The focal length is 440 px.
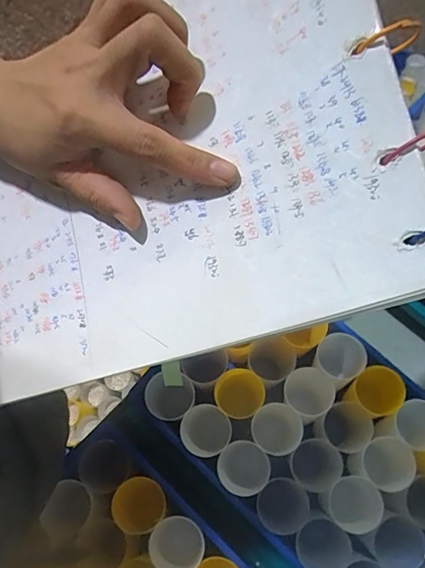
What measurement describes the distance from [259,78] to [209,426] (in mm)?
494

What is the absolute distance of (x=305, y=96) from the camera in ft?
0.69

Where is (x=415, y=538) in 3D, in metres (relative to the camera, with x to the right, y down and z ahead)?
(0.240, 0.301, 0.489)

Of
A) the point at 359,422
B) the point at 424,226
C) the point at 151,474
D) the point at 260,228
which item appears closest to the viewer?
the point at 424,226

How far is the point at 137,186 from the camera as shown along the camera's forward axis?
25.4 cm

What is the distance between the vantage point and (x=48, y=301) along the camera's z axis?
0.889 feet

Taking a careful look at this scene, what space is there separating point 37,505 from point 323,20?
1.468ft

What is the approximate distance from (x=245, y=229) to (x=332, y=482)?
1.384 feet

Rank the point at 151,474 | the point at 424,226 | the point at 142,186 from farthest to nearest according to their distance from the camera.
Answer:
the point at 151,474
the point at 142,186
the point at 424,226

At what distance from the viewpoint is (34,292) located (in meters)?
0.28

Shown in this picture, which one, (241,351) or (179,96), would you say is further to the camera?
(241,351)

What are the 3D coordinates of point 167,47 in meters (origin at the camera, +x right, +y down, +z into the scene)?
(-0.021, -0.107, 0.213)

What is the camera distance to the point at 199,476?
23.30 inches

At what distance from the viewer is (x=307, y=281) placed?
0.671 ft

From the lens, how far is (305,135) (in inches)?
8.30

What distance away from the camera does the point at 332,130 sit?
8.10 inches

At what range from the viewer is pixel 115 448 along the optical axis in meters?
0.53

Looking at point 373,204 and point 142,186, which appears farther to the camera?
point 142,186

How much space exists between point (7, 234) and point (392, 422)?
0.51 meters

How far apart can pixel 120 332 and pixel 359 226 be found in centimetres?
13.8

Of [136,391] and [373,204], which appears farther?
[136,391]

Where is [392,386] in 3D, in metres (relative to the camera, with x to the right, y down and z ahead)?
(0.230, 0.132, 0.548)

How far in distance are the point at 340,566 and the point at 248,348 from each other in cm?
27.8
